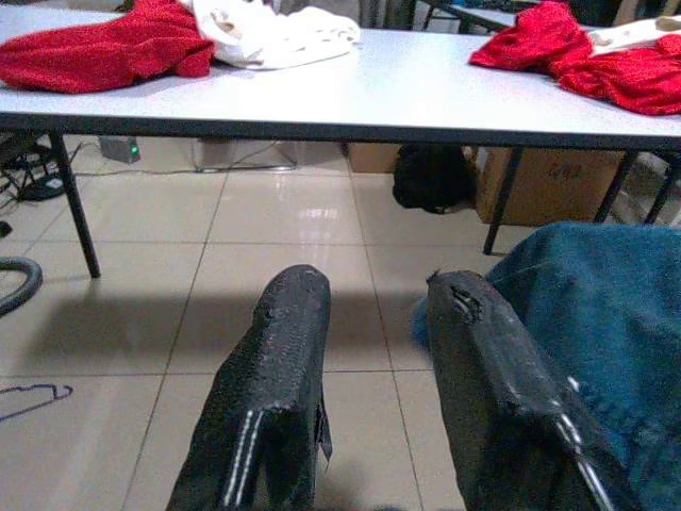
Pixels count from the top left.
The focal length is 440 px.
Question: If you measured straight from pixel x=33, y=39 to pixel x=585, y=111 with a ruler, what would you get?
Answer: 67.1 cm

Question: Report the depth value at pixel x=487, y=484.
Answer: 6.4 cm

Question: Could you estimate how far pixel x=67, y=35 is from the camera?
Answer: 48.6 cm

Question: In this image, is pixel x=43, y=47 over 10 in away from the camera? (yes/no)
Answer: yes

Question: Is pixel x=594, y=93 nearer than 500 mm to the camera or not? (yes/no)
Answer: no

